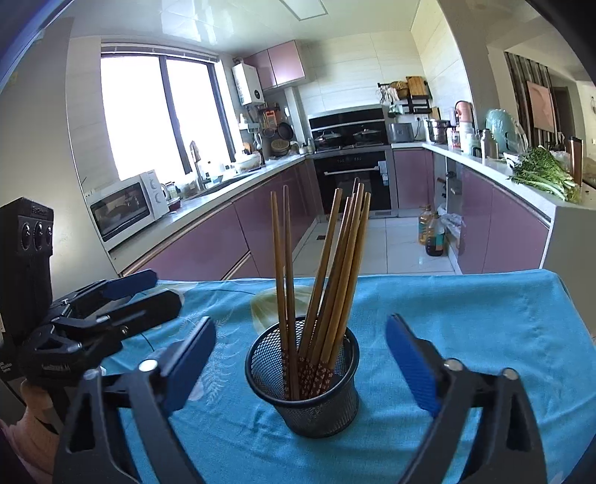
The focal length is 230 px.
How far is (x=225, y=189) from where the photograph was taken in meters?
1.22

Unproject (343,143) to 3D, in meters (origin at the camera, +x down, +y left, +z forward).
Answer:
(-1.259, -0.485, 2.262)

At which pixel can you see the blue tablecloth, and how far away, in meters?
(466, 309), 0.252 meters

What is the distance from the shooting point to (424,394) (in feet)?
0.21

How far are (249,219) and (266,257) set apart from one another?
302mm

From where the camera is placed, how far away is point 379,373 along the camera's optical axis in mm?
225

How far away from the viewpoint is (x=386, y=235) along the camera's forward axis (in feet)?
6.68

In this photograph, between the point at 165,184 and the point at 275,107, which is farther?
the point at 275,107

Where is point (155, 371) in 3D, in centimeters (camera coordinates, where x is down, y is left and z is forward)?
(4.0, 5.0, 6.1)

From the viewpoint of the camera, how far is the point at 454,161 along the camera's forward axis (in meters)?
1.18

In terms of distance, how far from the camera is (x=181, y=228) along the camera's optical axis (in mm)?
858

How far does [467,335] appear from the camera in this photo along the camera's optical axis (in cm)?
22.1

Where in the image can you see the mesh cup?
(318, 417)

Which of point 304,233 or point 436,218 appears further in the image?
point 304,233

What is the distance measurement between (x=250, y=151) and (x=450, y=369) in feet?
8.10

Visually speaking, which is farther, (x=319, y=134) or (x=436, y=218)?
(x=319, y=134)

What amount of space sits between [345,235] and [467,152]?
4.581 feet

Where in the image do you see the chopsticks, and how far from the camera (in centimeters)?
(335, 268), 17.8 centimeters

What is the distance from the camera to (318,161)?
2.27 meters

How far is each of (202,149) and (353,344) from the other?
2.24 m
